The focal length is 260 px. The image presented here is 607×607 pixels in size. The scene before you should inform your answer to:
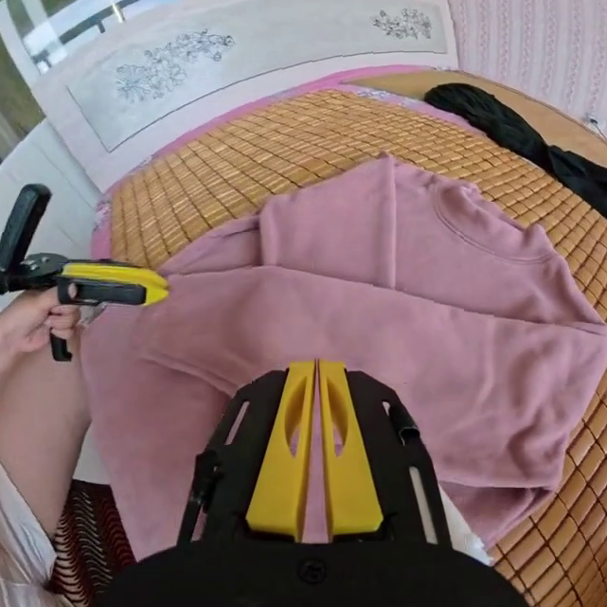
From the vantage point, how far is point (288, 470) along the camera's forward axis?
2.48 inches

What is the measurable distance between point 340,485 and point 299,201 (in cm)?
34.5

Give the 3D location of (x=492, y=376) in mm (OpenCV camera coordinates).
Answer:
(170, 57, 196)

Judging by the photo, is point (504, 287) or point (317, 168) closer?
point (504, 287)

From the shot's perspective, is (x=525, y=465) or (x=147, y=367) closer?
(x=525, y=465)

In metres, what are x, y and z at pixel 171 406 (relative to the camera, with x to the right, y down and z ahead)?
(-0.143, 0.104, 0.250)

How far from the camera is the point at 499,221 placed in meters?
0.286

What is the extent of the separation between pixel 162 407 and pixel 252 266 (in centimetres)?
19.5

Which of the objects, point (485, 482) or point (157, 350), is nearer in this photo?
point (485, 482)

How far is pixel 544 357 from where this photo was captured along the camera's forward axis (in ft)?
0.645

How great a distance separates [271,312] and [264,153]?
0.451 m

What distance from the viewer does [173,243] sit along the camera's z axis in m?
0.422

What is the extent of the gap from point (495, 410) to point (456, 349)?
0.065 metres

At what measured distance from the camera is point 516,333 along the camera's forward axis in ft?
0.702

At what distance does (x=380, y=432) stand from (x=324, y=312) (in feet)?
0.608

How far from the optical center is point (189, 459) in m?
0.216

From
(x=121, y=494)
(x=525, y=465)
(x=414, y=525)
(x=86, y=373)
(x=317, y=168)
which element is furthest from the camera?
(x=317, y=168)

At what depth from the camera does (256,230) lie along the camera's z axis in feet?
1.181

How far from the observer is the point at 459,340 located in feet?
0.716

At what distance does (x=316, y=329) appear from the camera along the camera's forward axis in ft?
0.818

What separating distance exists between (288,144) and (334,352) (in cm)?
52.6

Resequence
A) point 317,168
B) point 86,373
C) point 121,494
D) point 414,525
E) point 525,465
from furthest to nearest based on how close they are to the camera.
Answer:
point 317,168
point 86,373
point 121,494
point 525,465
point 414,525

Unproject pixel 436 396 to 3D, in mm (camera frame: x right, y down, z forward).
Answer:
(113, 75, 199)
